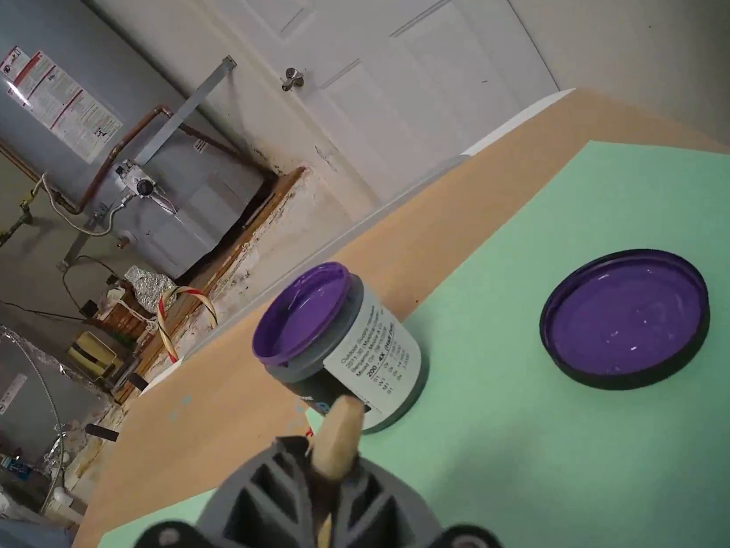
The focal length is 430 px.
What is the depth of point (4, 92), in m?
1.290
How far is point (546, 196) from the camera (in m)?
0.274
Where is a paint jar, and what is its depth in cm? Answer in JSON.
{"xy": [327, 338], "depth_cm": 20.8}
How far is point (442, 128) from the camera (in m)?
1.238
